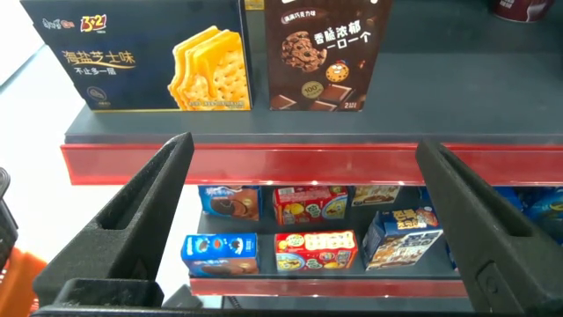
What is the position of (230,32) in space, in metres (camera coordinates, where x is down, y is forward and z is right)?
(-0.108, 0.235, -0.042)

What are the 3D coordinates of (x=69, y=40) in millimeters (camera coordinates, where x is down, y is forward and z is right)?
(-105, 241, -180)

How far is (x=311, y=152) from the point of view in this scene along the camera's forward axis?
265mm

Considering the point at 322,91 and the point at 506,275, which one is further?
the point at 322,91

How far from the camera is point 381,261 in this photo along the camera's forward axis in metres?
0.556

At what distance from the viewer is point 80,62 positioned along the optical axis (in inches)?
10.03

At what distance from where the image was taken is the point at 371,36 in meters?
0.232

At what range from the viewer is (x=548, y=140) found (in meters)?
0.267

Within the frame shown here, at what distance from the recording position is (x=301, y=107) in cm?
28.5

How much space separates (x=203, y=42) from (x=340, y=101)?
0.136m

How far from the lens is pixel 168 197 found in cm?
10.3

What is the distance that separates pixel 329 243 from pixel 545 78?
393 mm

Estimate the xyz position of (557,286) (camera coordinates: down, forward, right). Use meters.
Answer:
(0.028, 0.065, 0.063)

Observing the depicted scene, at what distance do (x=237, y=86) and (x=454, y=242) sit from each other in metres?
0.224

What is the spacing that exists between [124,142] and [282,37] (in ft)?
0.584

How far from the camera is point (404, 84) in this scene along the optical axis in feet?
1.027

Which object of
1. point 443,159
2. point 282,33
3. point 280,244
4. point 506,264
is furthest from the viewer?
point 280,244

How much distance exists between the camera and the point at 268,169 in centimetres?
27.8

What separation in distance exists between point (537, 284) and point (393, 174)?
217mm

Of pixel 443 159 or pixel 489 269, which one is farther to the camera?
pixel 443 159

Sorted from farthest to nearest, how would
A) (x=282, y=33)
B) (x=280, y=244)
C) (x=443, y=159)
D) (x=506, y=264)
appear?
(x=280, y=244), (x=282, y=33), (x=443, y=159), (x=506, y=264)

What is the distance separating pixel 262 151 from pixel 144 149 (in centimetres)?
11.1

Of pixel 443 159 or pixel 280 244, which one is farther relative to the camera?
pixel 280 244
